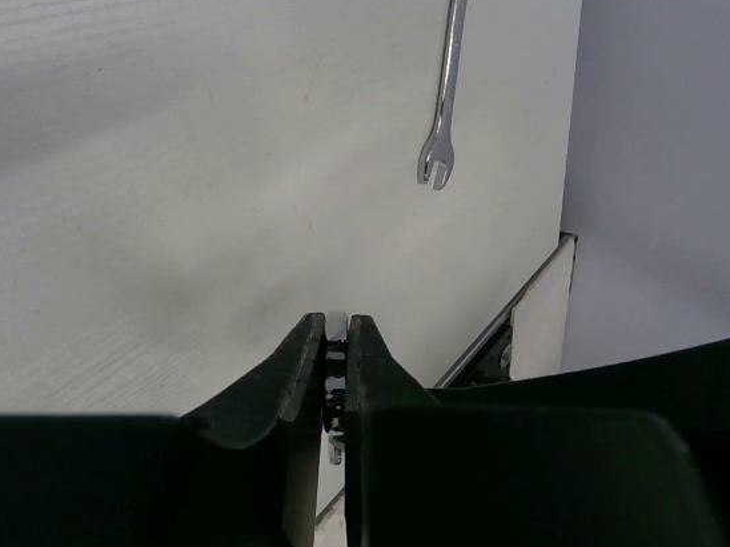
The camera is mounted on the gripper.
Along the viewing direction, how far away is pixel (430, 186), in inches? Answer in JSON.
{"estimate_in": 14.8}
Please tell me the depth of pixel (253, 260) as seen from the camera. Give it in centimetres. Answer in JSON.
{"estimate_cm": 26.2}
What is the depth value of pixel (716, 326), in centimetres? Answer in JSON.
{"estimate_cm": 64.2}
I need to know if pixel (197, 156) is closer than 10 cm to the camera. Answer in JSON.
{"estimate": false}
